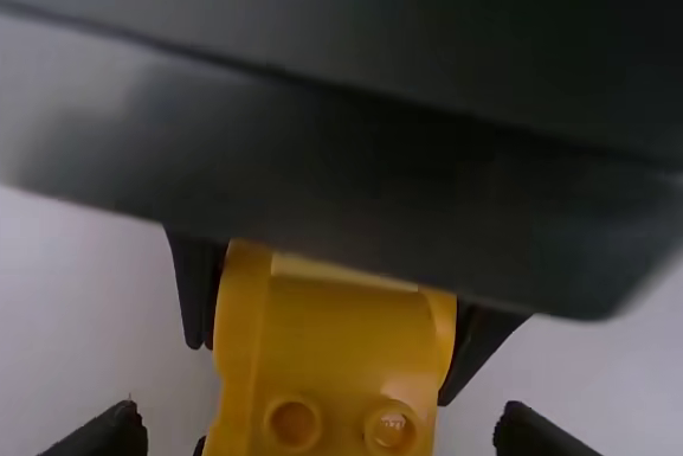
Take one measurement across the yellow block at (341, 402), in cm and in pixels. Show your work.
Actual size ≈ 4.0 cm
Endpoints: (222, 391), (435, 411)
Apparent size = sqrt((435 - 222)^2 + (411 - 391)^2) = 214 px
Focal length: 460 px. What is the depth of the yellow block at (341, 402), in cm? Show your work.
Depth = focal length * actual size / apparent size = 460 * 4.0 / 214 = 8.6 cm
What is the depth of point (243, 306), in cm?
9.4
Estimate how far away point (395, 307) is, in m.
0.091
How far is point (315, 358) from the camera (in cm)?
8.4
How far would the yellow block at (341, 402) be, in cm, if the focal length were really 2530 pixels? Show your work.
Depth = focal length * actual size / apparent size = 2530 * 4.0 / 214 = 47.3 cm
